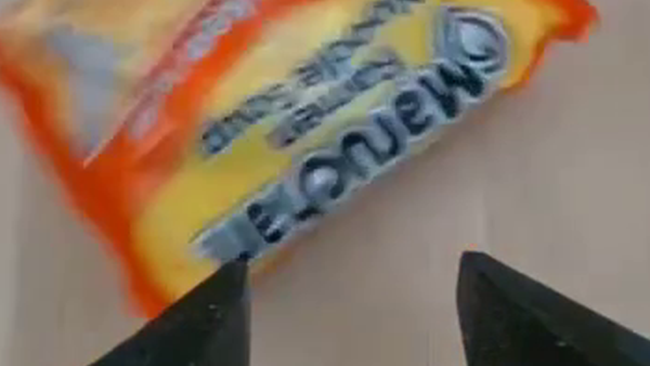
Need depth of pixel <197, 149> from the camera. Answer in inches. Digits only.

6

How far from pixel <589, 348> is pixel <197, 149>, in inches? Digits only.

4

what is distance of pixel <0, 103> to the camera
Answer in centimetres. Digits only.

18

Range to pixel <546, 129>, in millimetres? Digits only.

183

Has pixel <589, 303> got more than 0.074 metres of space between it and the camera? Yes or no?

Yes.

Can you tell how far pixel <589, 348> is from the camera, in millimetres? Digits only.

73

